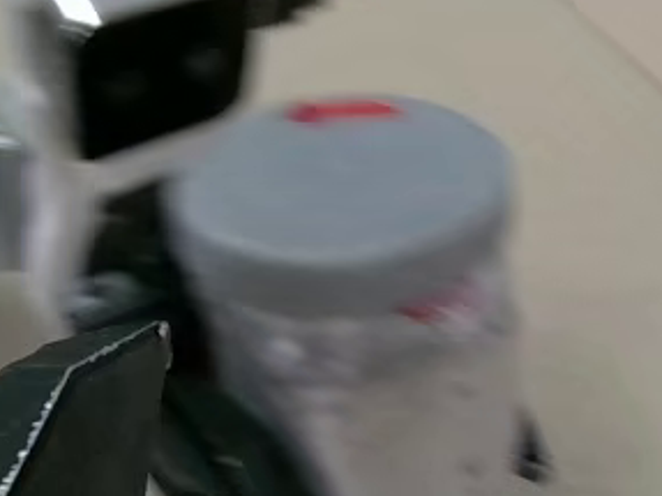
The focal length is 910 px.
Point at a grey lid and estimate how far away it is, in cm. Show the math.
Location: (347, 206)
Endpoints: (169, 206), (508, 206)
Size in the image = 508 - 169 = 339 px
Physical size ≈ 5.1 cm
Distance = focal length * physical size / size in the image = 910 * 5.1 / 339 = 13.7 cm
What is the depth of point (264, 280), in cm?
12.5
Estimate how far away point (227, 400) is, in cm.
14.6
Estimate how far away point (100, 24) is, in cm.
15.2
